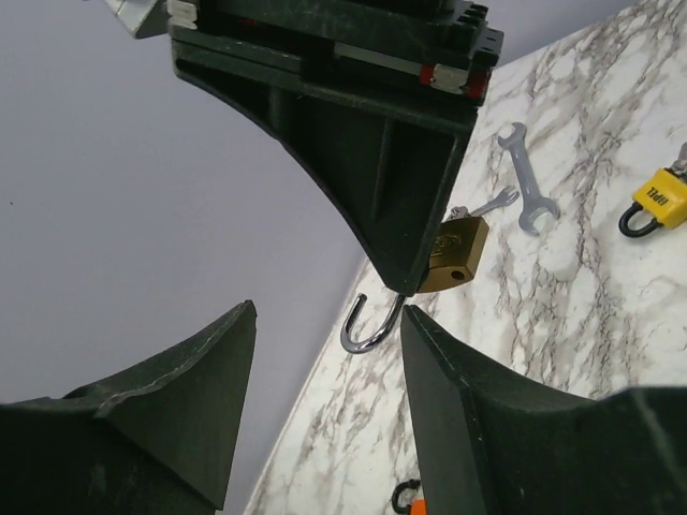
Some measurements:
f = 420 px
the surface at (248, 64) camera range = 12.6 cm
the surface at (457, 422)/the surface at (268, 258) farther from lens = the surface at (268, 258)
z offset the surface at (280, 250) from the surface at (494, 200) = 13.1 cm
camera-to-surface at (247, 433) distance = 69.0 cm
the surface at (244, 340) range from camera = 13.3 cm
